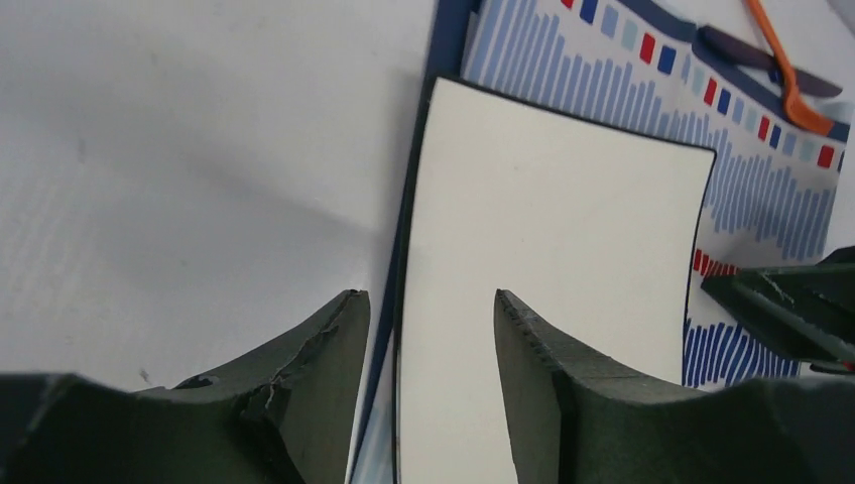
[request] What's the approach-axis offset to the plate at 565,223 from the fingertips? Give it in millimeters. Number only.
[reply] 112
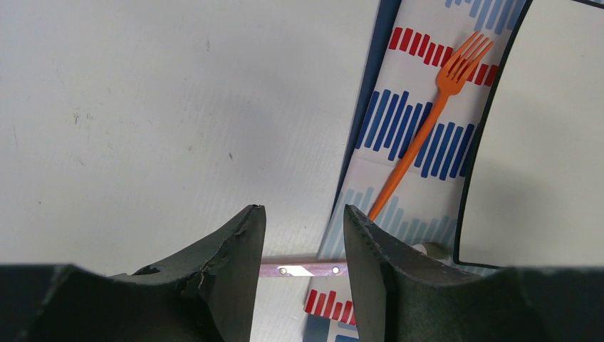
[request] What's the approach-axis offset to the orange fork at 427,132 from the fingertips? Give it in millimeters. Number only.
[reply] 108
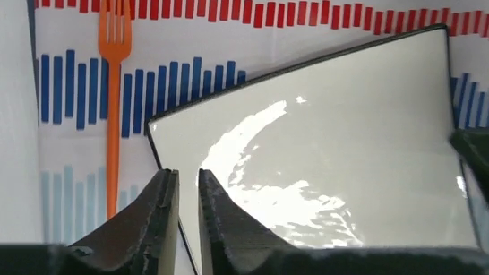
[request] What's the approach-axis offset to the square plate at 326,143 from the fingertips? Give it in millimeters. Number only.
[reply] 112
